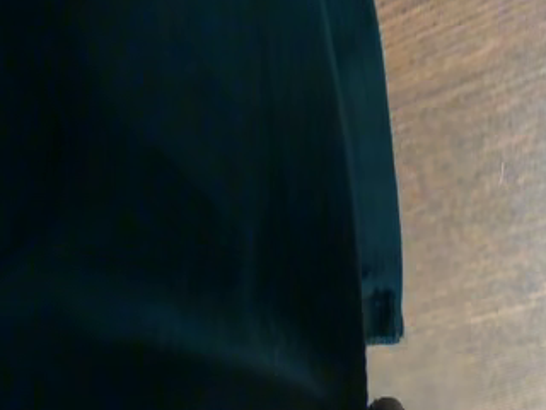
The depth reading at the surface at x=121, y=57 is 0.204 m.
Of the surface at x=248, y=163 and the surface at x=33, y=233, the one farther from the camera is the surface at x=33, y=233.
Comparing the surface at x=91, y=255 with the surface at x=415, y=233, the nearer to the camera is the surface at x=415, y=233.
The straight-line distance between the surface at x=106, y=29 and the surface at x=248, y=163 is 0.066 m.
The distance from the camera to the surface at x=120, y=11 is 0.199 m.
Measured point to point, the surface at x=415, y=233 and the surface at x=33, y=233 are 0.147 m apart.
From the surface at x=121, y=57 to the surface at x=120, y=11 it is 0.015 m.
